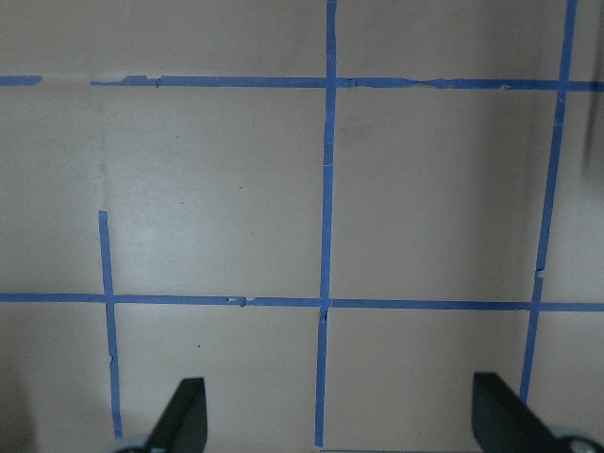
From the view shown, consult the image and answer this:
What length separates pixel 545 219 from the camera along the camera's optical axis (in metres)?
0.477

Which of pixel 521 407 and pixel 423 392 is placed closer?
pixel 521 407

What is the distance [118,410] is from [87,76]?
1.265 ft

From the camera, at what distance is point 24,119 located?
0.464 meters

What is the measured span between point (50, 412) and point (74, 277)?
0.180m

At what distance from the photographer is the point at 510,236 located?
0.482 m

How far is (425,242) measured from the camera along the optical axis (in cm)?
48.4

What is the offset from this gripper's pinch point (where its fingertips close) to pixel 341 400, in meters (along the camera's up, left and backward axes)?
(-0.150, -0.033, -0.364)

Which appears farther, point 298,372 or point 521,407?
point 298,372

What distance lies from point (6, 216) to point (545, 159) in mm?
589

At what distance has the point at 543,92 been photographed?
1.480 ft

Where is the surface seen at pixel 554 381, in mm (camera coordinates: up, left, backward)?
(-183, -295, -515)

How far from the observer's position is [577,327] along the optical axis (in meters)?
0.502

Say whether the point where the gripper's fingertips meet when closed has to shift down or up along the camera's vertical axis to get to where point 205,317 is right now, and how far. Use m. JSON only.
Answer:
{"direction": "down", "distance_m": 0.047}

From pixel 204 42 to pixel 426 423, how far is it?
49.8 cm

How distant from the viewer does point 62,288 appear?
0.501m

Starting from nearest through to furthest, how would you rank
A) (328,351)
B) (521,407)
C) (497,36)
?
(521,407), (497,36), (328,351)

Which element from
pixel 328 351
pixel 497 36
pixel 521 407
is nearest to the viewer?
pixel 521 407

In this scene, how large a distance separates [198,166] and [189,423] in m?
0.375

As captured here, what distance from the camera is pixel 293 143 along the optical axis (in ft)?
1.527

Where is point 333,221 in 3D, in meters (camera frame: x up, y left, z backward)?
(0.006, -0.033, -0.481)

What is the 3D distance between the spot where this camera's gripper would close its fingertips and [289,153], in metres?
0.337

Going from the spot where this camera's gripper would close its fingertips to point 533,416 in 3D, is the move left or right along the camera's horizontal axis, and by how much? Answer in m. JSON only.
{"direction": "right", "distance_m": 0.049}

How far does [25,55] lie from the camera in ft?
1.481

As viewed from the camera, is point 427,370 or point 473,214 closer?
point 473,214

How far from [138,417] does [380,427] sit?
29.4 centimetres

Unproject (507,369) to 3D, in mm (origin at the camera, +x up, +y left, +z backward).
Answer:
(-167, -238, -513)
